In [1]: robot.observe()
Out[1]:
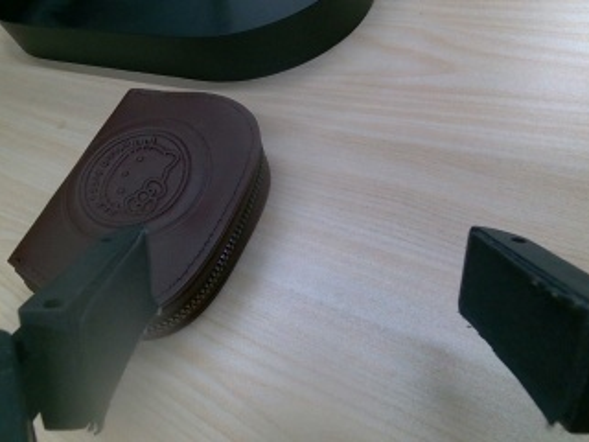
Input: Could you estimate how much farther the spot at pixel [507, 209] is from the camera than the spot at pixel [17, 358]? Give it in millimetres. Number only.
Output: 99
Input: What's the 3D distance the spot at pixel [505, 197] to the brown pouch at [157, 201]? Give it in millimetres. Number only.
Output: 136
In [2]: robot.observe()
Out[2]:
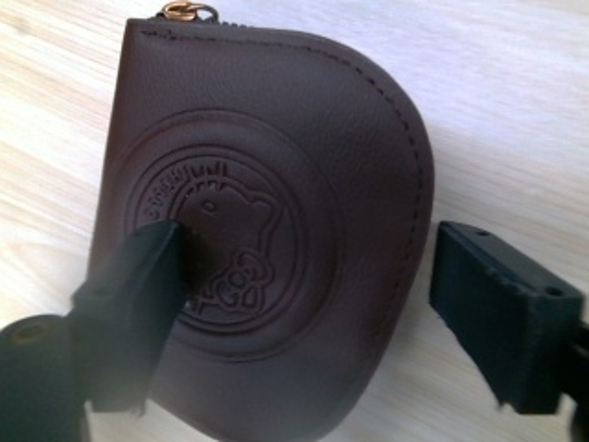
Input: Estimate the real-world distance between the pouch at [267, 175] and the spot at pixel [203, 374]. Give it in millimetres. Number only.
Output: 57
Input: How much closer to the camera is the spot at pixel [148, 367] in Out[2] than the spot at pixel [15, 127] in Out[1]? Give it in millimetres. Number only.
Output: 170
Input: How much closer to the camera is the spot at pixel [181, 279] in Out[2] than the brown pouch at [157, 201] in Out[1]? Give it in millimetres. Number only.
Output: 55
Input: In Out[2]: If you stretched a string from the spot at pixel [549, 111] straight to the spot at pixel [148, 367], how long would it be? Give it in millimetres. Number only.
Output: 110
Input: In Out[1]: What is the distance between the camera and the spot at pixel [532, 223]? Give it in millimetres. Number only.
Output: 153
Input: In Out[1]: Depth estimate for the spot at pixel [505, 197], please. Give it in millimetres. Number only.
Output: 160
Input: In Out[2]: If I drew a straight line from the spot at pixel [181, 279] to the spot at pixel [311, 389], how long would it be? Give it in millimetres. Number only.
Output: 43
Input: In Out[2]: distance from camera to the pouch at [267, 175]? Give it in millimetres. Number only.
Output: 93
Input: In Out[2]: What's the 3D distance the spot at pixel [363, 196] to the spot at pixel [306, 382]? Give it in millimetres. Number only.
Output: 49
